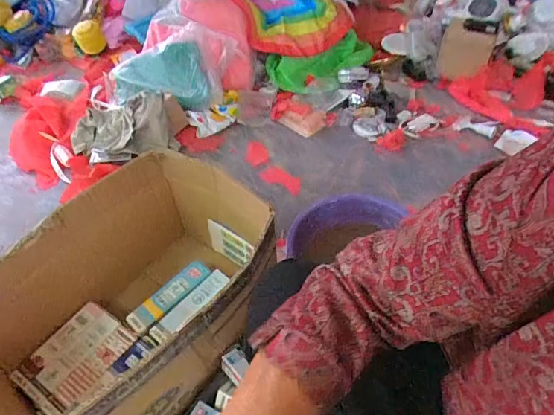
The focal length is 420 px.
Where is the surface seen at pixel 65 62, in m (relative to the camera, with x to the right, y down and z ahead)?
(-0.754, -0.520, 1.504)

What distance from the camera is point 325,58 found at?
1.50 metres

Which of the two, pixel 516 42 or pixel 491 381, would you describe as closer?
pixel 491 381

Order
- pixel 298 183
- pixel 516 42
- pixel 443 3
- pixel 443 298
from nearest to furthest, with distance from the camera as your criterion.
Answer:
pixel 443 298 < pixel 298 183 < pixel 516 42 < pixel 443 3

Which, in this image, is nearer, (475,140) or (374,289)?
(374,289)

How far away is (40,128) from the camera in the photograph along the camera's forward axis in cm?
122.3

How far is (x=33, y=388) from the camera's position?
71.7cm

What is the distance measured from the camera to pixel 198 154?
47.45 inches

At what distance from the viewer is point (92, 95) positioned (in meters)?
1.37

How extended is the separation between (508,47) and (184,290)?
4.879ft

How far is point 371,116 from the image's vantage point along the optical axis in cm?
130.9

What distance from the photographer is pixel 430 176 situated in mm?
1191

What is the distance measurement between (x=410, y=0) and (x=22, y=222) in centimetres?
193.9

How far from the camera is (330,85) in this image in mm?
1419

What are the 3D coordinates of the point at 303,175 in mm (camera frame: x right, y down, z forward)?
(73, -90, 1169)

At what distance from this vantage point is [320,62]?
4.854 feet

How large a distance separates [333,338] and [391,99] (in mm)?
1234

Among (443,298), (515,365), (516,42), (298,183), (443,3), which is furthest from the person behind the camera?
(443,3)

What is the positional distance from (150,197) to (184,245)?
15.3 centimetres

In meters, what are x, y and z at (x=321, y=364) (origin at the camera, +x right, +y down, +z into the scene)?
(0.031, 0.110, 0.293)

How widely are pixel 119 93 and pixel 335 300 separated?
1.20 metres

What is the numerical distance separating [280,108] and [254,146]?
173 mm
